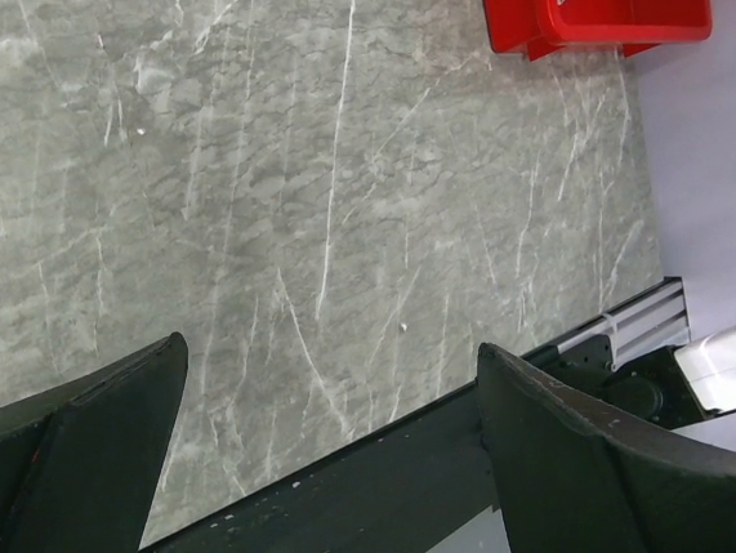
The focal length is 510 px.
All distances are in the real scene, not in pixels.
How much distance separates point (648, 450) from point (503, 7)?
478 millimetres

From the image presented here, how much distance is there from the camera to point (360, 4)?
15.89 inches

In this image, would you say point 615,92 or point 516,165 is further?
point 615,92

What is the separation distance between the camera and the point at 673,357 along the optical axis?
405mm

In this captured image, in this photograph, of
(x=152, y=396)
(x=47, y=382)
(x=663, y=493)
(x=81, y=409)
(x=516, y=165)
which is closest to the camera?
(x=663, y=493)

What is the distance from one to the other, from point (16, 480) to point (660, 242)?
2.472 feet

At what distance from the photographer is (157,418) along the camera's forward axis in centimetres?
12.4

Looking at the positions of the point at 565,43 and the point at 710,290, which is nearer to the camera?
the point at 565,43

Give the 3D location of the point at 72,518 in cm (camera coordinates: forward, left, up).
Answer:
(8.7, 5.3, -4.4)

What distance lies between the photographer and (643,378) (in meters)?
0.417

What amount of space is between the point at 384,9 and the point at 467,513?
0.445 meters

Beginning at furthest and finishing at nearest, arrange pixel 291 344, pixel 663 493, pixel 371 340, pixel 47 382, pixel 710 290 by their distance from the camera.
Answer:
pixel 710 290
pixel 371 340
pixel 291 344
pixel 47 382
pixel 663 493

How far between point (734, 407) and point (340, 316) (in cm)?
30.3

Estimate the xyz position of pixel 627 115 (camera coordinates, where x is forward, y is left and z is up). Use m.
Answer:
(0.618, -0.311, 0.193)

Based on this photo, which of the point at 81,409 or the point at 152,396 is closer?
the point at 81,409

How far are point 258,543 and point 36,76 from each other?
32.9 centimetres

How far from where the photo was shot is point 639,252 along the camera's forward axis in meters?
0.631

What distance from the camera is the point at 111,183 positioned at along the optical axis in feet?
0.988

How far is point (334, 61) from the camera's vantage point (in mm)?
390

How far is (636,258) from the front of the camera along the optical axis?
2.052 feet

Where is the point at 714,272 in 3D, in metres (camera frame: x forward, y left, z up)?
(0.649, -0.439, 0.005)

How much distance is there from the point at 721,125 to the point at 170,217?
61.3 cm

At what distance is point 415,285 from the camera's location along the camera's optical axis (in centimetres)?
43.2
